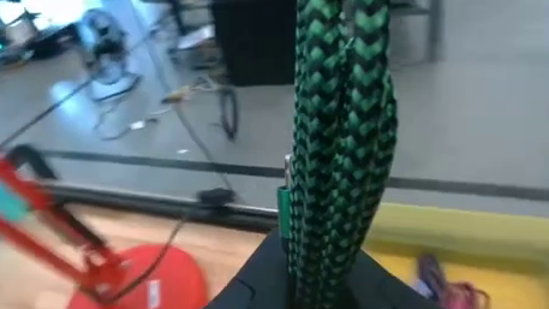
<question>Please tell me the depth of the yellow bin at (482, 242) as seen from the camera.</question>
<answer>approximately 35 cm</answer>
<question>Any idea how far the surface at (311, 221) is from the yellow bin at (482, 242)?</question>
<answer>approximately 35 cm</answer>
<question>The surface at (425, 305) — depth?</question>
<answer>approximately 6 cm</answer>
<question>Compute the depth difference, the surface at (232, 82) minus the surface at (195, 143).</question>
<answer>approximately 43 cm</answer>
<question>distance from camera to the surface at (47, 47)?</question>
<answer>approximately 414 cm</answer>
